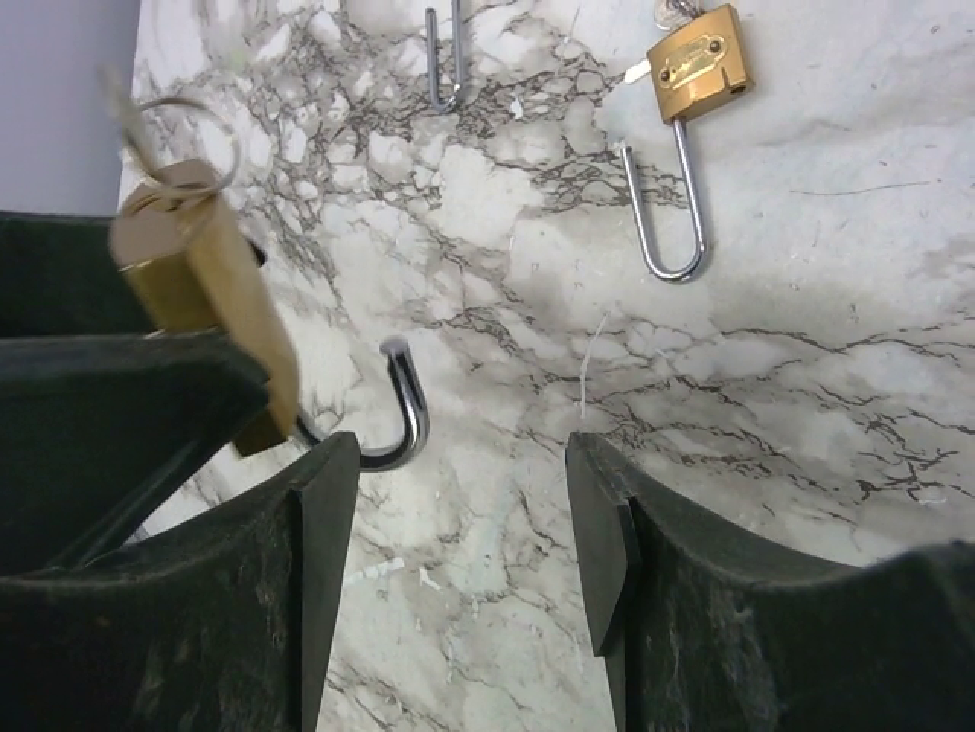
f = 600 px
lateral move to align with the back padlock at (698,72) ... 7.6 centimetres to the right.
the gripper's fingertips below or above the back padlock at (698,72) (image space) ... Below.
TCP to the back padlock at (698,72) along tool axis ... 11.3 centimetres.
